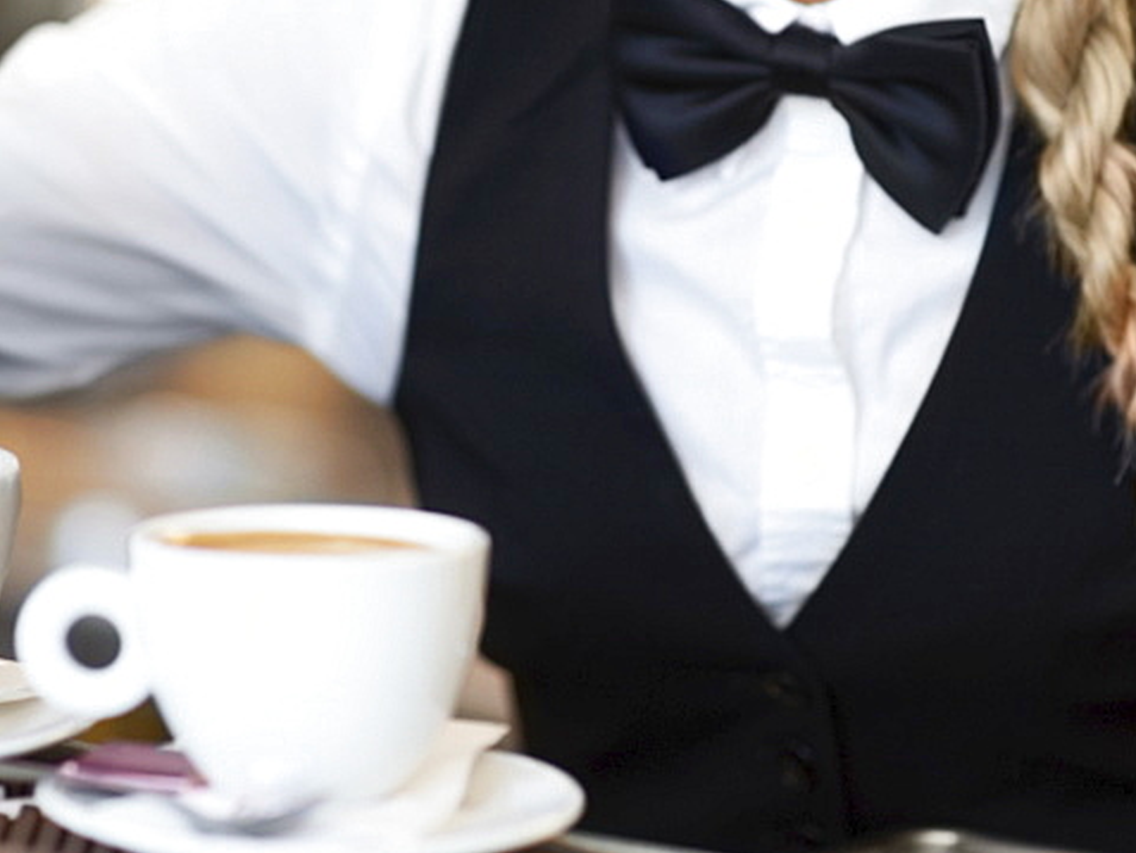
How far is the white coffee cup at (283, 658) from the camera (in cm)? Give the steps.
Edges: (16, 646), (478, 646)
Real size ≈ 10.5 cm
Apparent size = 478 − 16 = 462 px
Focal length ≈ 5690 px
Depth = focal length × real size ÷ apparent size = 5690 × 10.5 ÷ 462 = 129.3 cm
